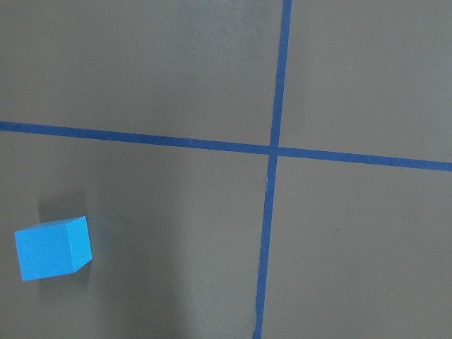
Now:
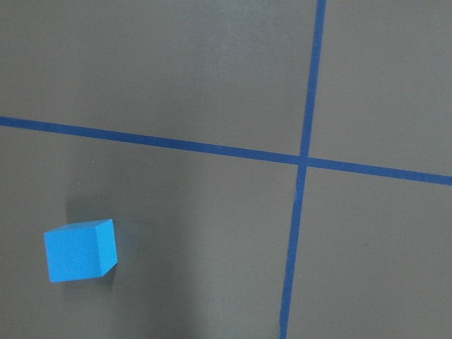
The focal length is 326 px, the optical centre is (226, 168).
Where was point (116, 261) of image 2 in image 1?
[90, 258]
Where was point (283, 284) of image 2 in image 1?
[258, 273]
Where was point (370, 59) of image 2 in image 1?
[336, 50]
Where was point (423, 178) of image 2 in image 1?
[390, 164]
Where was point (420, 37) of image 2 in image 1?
[383, 27]
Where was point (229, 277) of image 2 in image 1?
[205, 268]
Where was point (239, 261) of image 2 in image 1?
[214, 252]
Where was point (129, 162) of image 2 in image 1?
[101, 158]
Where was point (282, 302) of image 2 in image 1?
[258, 290]
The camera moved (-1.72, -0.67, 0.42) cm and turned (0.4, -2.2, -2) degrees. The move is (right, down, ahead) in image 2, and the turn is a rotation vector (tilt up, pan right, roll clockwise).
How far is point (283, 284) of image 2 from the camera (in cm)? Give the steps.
Match in image 1: (258, 273)
Lens distortion: small
With the camera's turn undone = (258, 273) rotated by (-0.4, 2.2, 2) degrees = (267, 277)
Disparity in x = 267 - 283 = -16 px
Pixels from centre = 267 - 226 = 41 px
Depth = (focal length * move right - pixels from centre * move ahead) / disparity = (326 * (-1.72) - 41 * 0.42) / (-16) = (-560.72 - 17.22) / (-16) = -577.94 / (-16) = 36.1 cm
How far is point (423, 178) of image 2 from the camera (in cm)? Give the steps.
Match in image 1: (390, 164)
Lens distortion: small
With the camera's turn undone = (390, 164) rotated by (-0.4, 2.2, 2) degrees = (406, 172)
Disparity in x = 406 - 423 = -17 px
Pixels from centre = 406 - 226 = 180 px
Depth = (focal length * move right - pixels from centre * move ahead) / disparity = (326 * (-1.72) - 180 * 0.42) / (-17) = (-560.72 - 75.6) / (-17) = -636.32 / (-17) = 37.4 cm
